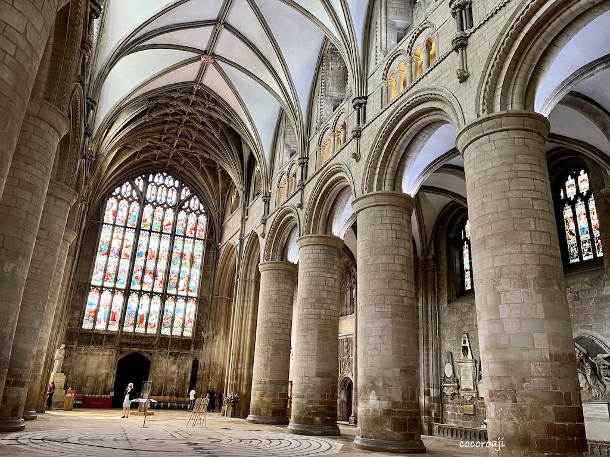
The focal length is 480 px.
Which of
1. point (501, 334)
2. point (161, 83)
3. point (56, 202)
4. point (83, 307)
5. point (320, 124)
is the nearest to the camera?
point (501, 334)

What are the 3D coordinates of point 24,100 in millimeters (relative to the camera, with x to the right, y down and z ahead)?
(-2980, -1362, 5043)

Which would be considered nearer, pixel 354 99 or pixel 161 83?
pixel 354 99

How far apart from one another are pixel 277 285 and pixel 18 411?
9.79 meters

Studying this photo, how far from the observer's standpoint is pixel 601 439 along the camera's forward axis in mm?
11695

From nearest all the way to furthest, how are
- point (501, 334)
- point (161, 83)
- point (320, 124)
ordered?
point (501, 334) < point (320, 124) < point (161, 83)

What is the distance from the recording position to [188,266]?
29.6m

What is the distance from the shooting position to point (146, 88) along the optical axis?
20375 millimetres

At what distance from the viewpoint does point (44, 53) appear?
9.90 m

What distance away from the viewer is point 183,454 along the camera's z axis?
7543mm

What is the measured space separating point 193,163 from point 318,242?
16.6 m

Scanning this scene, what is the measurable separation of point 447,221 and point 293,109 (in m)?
7.53

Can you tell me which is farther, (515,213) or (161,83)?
(161,83)

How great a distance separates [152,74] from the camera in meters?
19.6

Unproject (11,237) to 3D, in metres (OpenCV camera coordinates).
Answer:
(-5.11, 0.16, 8.26)

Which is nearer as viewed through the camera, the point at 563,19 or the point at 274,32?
the point at 563,19

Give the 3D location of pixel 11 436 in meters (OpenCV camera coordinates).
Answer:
(-5.51, 3.91, 8.92)

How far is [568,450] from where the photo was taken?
632 centimetres

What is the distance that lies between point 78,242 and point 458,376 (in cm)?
1890

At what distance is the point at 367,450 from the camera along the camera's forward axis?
9.52m

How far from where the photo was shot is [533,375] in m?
6.70

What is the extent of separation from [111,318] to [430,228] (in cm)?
1835

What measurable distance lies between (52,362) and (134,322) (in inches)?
235
